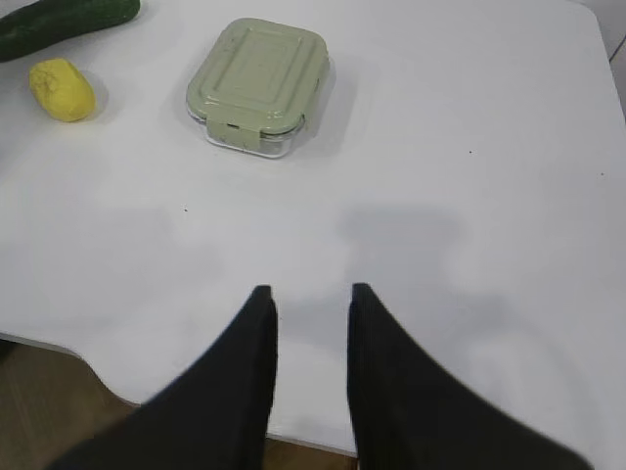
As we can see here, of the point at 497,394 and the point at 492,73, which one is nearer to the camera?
the point at 497,394

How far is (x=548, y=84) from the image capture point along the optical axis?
0.549 m

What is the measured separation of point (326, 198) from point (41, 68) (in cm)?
27.9

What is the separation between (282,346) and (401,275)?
4.48 inches

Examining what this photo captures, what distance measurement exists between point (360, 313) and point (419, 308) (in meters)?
0.293

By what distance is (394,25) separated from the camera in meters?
0.583

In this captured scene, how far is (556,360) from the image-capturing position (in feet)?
1.204

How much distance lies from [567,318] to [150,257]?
13.27 inches

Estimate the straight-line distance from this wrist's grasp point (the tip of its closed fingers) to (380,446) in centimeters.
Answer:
4.7

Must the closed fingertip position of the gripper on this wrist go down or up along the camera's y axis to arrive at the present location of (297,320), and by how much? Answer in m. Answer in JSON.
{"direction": "down", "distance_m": 0.053}

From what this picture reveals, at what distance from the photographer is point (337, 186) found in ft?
1.441

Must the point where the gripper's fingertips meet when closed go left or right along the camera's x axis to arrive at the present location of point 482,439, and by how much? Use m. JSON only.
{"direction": "right", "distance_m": 0.022}

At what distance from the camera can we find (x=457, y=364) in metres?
0.358

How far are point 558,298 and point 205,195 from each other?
0.308m

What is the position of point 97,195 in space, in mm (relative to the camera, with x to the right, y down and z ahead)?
(-185, -19, 409)

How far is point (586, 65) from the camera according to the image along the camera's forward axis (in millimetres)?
579

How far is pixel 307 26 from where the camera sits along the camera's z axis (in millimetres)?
564

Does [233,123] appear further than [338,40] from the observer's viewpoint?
No

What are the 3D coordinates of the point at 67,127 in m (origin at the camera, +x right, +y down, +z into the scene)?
(-0.229, -0.082, 0.446)

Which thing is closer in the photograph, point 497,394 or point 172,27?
point 497,394

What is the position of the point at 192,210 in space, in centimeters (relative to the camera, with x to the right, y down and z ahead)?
(-10.5, -0.6, 41.0)

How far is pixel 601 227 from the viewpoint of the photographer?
442mm

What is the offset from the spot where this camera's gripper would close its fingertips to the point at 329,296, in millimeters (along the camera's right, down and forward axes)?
(12, 37, 257)

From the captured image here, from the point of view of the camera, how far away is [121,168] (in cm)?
42.7

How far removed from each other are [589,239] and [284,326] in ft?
0.937
